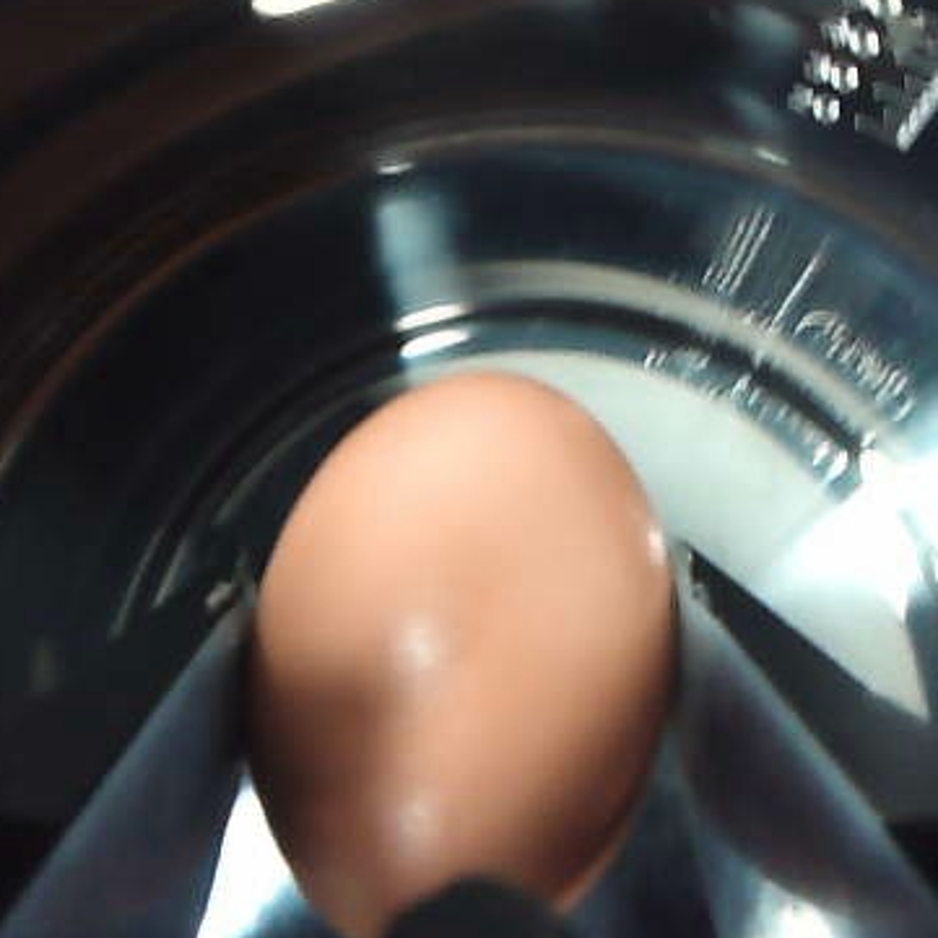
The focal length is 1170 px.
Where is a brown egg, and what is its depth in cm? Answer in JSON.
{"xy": [466, 656], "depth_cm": 9.8}
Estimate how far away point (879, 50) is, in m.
0.150
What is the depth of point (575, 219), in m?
0.185
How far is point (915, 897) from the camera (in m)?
0.073
